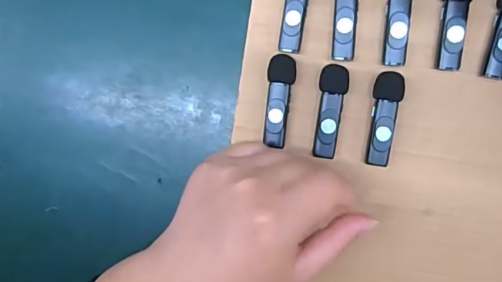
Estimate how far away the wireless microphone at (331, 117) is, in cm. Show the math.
Opposite edges: (335, 64), (327, 158)
Real size across the line of sight ≈ 6.6 cm
Apparent size = √((335 − 327)² + (158 − 64)²) = 94 px
Focal length ≈ 440 px
Depth = focal length × real size ÷ apparent size = 440 × 6.6 ÷ 94 = 30.9 cm
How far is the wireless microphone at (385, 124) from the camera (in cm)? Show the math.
Opposite edges: (392, 71), (376, 165)
Real size across the line of sight ≈ 6.6 cm
Apparent size = √((392 − 376)² + (165 − 71)²) = 95 px
Depth = focal length × real size ÷ apparent size = 440 × 6.6 ÷ 95 = 30.6 cm
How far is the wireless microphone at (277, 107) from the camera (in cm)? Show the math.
Opposite edges: (282, 53), (276, 147)
Real size across the line of sight ≈ 6.6 cm
Apparent size = √((282 − 276)² + (147 − 53)²) = 94 px
Depth = focal length × real size ÷ apparent size = 440 × 6.6 ÷ 94 = 30.9 cm
